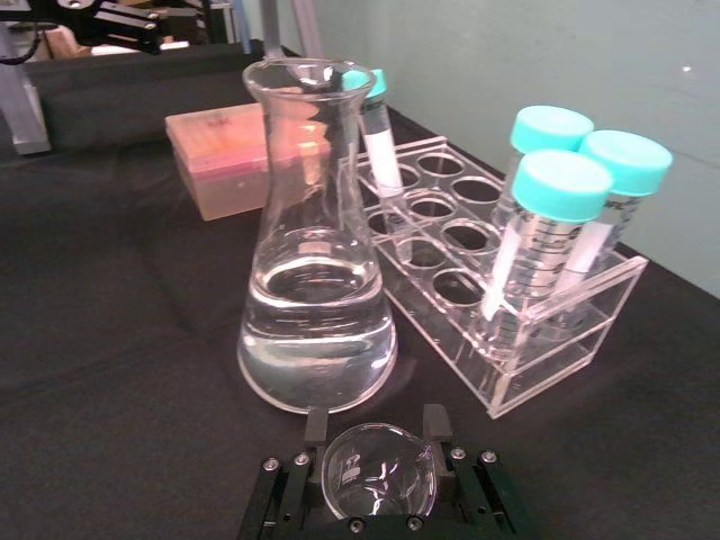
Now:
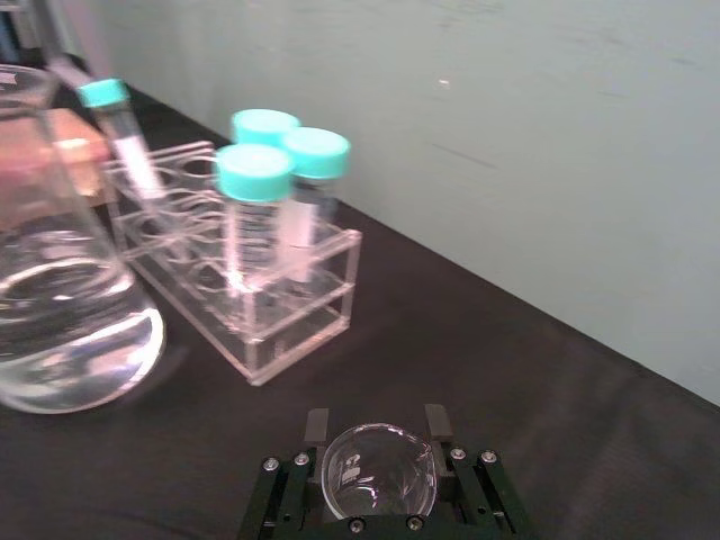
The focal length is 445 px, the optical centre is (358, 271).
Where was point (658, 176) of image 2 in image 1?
out of view
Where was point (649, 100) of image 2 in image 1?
out of view
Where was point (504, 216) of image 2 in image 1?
out of view
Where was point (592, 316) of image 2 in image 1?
out of view
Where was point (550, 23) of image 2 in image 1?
out of view
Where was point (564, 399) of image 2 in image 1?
out of view
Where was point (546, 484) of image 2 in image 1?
out of view
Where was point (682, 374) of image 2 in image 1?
out of view
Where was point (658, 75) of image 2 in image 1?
out of view
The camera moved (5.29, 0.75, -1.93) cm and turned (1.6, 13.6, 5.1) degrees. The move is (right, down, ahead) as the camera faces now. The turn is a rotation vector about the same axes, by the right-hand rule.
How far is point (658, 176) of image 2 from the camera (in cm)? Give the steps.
In image 1: out of view, so can't triangulate
Depth ≈ 29.3 cm
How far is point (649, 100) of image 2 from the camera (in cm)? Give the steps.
In image 1: out of view, so can't triangulate
Depth ≈ 27.6 cm
